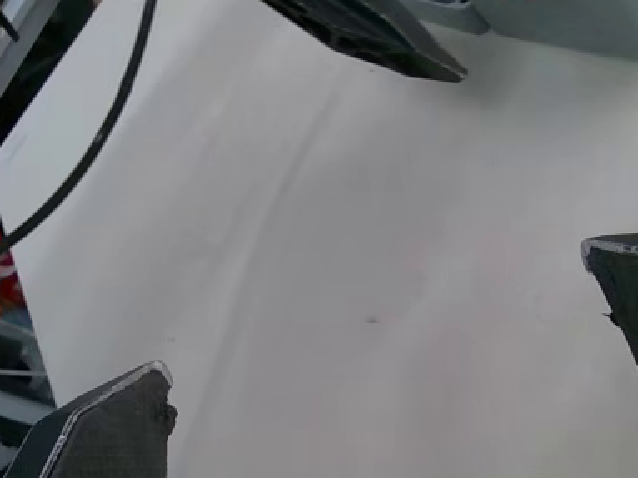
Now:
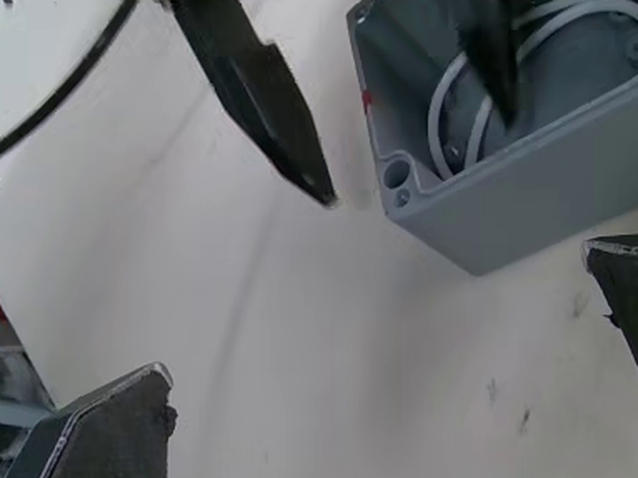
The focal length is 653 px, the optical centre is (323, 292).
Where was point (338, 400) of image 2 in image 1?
out of view
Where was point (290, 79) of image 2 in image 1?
moved
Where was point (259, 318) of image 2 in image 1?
[255, 469]
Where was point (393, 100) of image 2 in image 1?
moved
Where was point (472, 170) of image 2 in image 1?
moved
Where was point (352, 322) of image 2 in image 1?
out of view
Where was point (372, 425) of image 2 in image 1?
out of view
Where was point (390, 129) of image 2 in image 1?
moved
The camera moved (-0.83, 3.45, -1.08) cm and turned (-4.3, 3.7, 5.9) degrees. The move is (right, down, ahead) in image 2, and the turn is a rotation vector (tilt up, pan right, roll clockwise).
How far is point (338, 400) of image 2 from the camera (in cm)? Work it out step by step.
Same point in image 1: out of view, so can't triangulate
Depth: about 19.2 cm
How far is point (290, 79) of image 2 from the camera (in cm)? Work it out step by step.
Same point in image 1: it moved, so can't triangulate
Depth: about 18.9 cm
